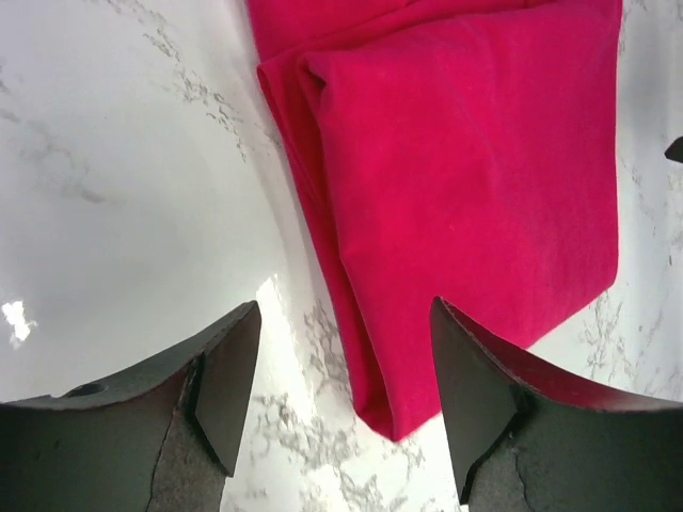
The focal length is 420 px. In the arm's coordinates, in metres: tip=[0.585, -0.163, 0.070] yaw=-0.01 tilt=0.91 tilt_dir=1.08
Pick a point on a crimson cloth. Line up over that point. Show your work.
Crimson cloth: pixel (446, 127)
Spot straight below the gripper: (285, 287)
Offset right in the image ≈ 0.066 m
Offset up in the image ≈ 0.074 m
Image right, in the arm's axes = (cos(yaw), sin(yaw)) = (cos(-0.01), sin(-0.01)) = (1.000, -0.010)
Image up, in the arm's axes = (-sin(yaw), cos(yaw)) = (0.010, 1.000)
Move = offset right × image right + offset up × image up = 0.066 × (1.000, -0.010) + 0.074 × (0.010, 1.000) = (0.067, 0.073) m
Goal = tip + move = (0.585, -0.163) + (0.067, 0.073) = (0.652, -0.090) m
Length of the move = √(0.067² + 0.073²) = 0.099 m
Already lined up (within 0.02 m)? 0.099 ≥ 0.02, so no
